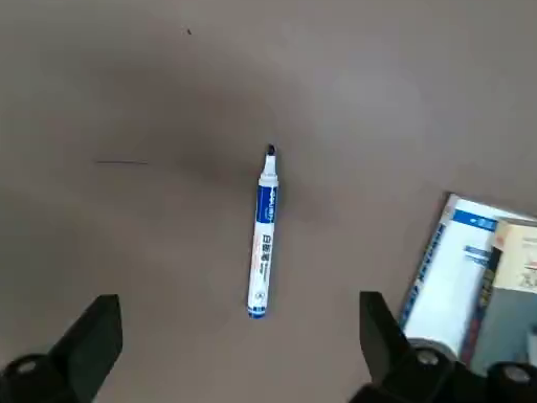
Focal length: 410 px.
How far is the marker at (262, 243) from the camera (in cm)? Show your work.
True size ≈ 13.9 cm
Edges: (256, 318), (271, 144)
Apparent size = sqrt((271 - 256)^2 + (318 - 144)^2) = 175 px
Depth = focal length * true size / apparent size = 410 * 13.9 / 175 = 32.6 cm
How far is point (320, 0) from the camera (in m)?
0.292
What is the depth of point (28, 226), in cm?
32.6
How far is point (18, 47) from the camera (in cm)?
30.4
